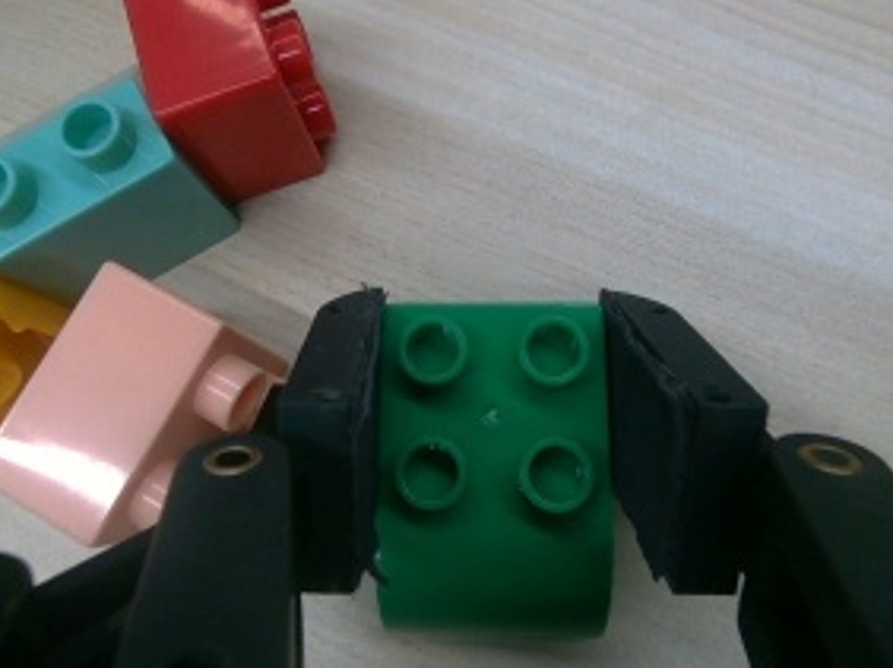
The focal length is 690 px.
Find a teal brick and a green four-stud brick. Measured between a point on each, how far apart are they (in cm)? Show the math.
Teal brick: at (83, 197), depth ≈ 9.8 cm
Green four-stud brick: at (492, 476), depth ≈ 8.5 cm
Gap in the image plane ≈ 6.8 cm
Depth gap = 9.8 - 8.5 = 1.3 cm
Total distance = √(gap in the image plane² + depth gap²) = √(6.8² + 1.3²) = 6.9 cm
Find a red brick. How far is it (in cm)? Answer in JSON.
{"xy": [213, 55], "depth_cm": 9.9}
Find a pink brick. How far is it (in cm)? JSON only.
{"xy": [121, 403], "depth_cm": 8.7}
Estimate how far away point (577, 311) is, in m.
0.09
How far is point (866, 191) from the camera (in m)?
0.12
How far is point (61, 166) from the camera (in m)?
0.10
